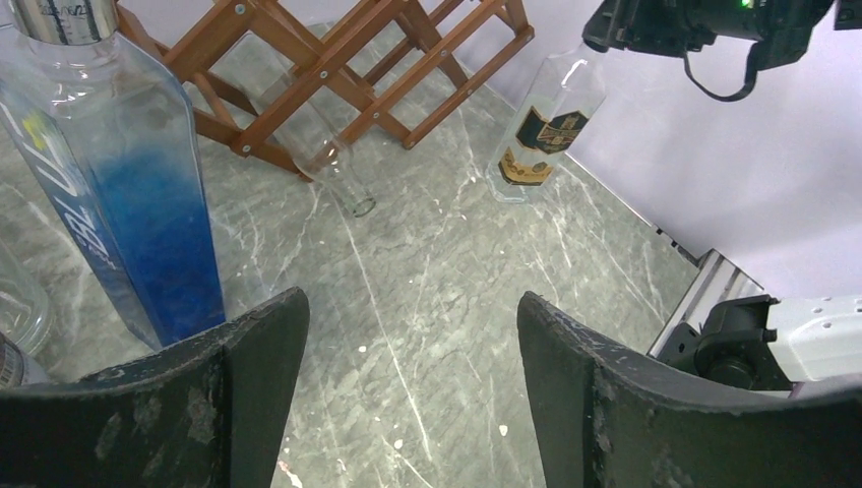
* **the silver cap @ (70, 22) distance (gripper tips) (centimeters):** 16
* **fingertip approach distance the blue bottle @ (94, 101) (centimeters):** 8
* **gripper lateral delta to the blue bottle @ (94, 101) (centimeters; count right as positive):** -13
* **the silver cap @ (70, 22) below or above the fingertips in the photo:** above
